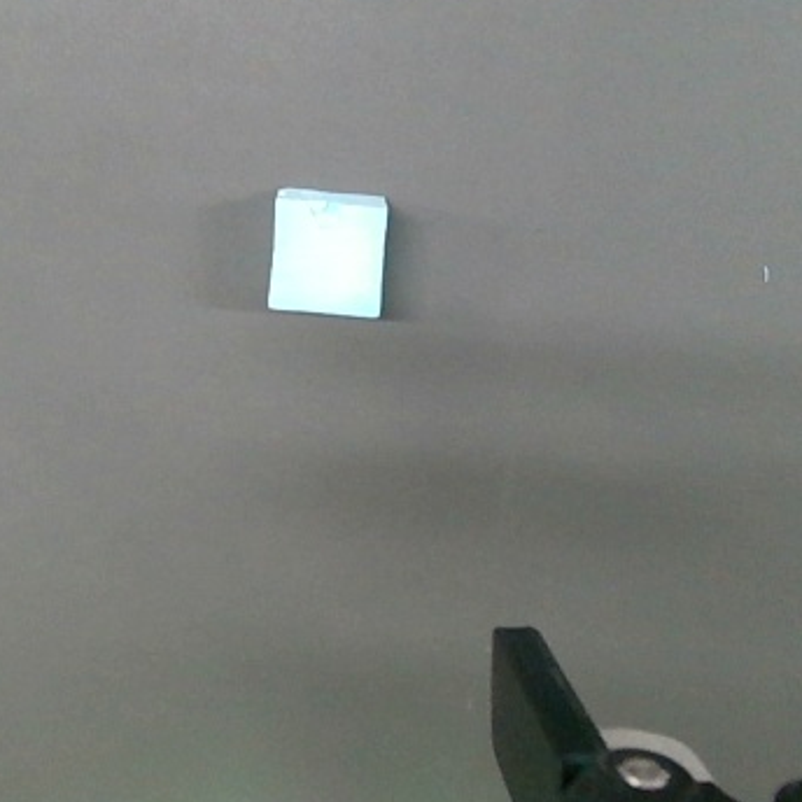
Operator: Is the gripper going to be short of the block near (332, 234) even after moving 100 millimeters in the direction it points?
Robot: Yes.
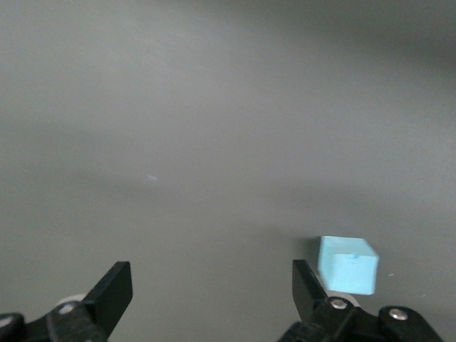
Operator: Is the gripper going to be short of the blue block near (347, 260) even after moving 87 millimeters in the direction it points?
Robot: Yes.
